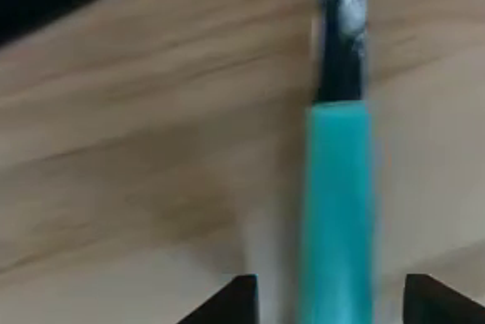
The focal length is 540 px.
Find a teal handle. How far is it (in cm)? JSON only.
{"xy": [334, 234], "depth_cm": 11.3}
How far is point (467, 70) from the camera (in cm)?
11.7
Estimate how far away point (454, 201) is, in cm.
13.3
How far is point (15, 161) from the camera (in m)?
0.108
